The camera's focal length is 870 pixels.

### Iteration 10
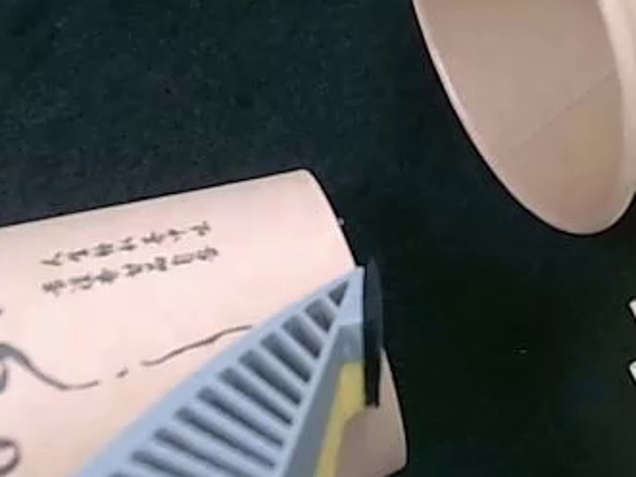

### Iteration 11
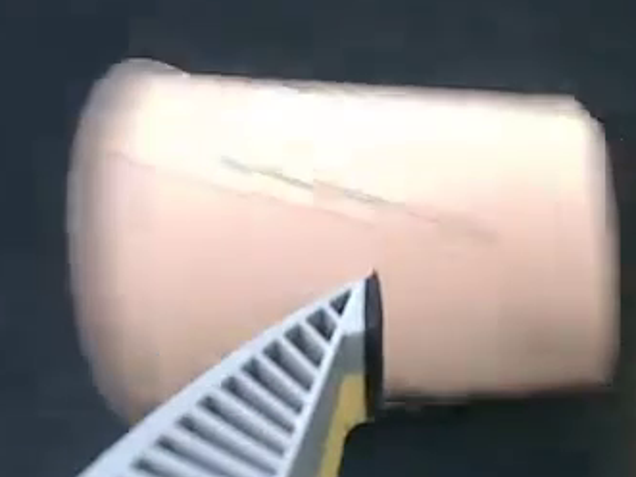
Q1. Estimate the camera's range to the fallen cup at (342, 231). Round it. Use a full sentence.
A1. The camera sees the fallen cup at (342, 231) at a depth of 17 cm.

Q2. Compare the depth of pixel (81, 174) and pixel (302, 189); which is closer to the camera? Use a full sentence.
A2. Measured from the camera, the closer of pixel (81, 174) and pixel (302, 189) is pixel (302, 189).

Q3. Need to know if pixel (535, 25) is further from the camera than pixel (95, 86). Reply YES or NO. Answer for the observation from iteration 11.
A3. NO

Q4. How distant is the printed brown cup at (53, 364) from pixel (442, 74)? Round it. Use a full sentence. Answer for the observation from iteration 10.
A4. Going straight from pixel (442, 74) to the printed brown cup at (53, 364) covers 9 cm.

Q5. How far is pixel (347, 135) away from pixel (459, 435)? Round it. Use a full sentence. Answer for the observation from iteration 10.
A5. As the crow flies, pixel (347, 135) to pixel (459, 435) is 6 cm.

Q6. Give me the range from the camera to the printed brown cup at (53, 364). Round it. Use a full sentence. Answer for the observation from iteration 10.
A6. The distance between the lens and the printed brown cup at (53, 364) is 11 cm.

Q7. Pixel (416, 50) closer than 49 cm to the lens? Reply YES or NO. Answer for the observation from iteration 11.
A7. YES

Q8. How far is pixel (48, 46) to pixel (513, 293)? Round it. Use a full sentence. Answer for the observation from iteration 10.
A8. The actual distance between pixel (48, 46) and pixel (513, 293) is close to 11 cm.

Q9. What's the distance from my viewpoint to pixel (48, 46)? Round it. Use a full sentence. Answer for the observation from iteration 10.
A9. The depth at pixel (48, 46) is 18 cm.

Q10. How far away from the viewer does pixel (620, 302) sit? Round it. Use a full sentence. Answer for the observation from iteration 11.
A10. The distance from the camera to pixel (620, 302) is 20 cm.

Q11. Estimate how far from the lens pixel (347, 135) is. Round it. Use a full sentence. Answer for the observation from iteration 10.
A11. The camera sees pixel (347, 135) at a depth of 18 cm.

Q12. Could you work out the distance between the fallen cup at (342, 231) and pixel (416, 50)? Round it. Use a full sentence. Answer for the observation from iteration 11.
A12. Going straight from the fallen cup at (342, 231) to pixel (416, 50) covers 8 cm.

